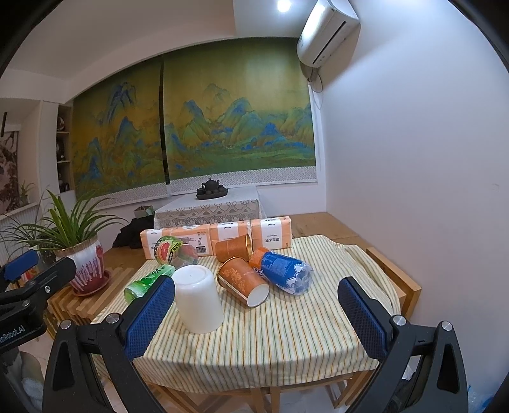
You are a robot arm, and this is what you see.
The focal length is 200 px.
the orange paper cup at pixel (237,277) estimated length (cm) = 10.2
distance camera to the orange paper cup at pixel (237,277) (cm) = 33.6
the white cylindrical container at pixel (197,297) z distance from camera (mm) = 256
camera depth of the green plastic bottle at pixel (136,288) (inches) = 11.4
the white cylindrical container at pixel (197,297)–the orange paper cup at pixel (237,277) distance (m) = 0.096
